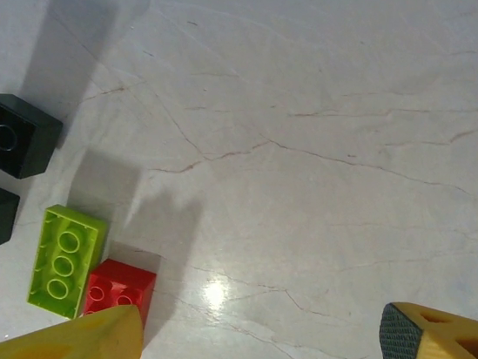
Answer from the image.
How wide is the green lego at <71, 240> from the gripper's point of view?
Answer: Around 0.033 m
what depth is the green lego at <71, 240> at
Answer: Around 0.194 m
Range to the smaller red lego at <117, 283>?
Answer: Around 0.186 m
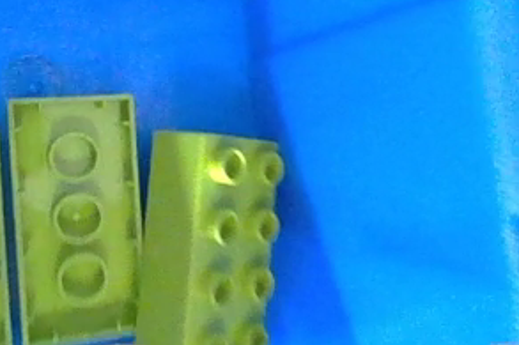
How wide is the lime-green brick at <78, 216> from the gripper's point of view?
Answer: Around 0.031 m
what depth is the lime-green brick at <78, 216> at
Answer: Around 0.182 m
